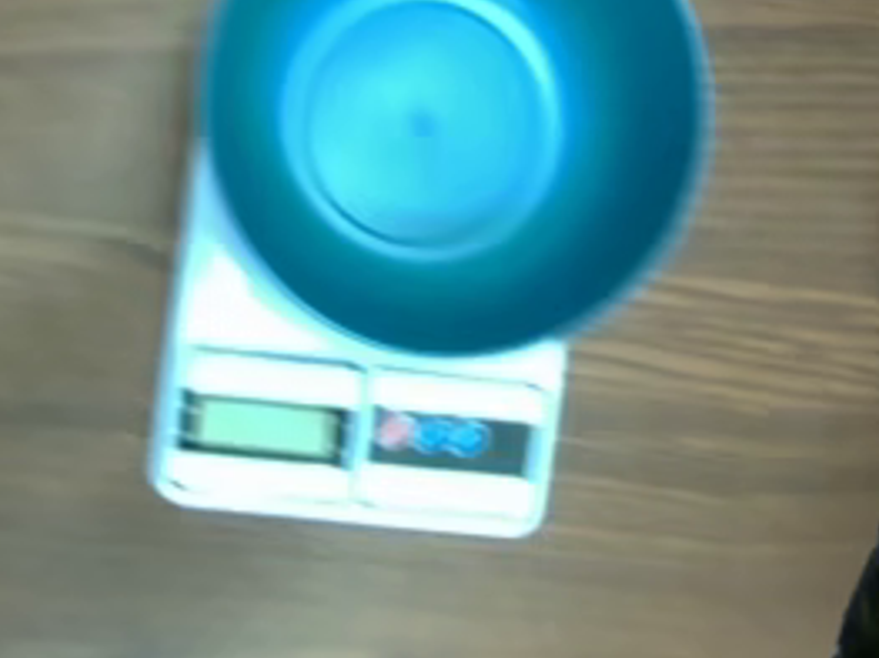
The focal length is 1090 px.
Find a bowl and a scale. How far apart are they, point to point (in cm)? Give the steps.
Bowl: at (456, 91), depth ~ 41.7 cm
Scale: at (322, 425), depth ~ 42.1 cm
Gap in the image plane ~ 13.9 cm
Depth gap = 42.1 - 41.7 = 0.4 cm
Distance = sqrt(gap in the image plane**2 + depth gap**2) = sqrt(13.9**2 + 0.4**2) = 13.9 cm
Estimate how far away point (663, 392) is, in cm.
45.9
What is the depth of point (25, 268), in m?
0.43
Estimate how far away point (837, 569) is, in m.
0.46
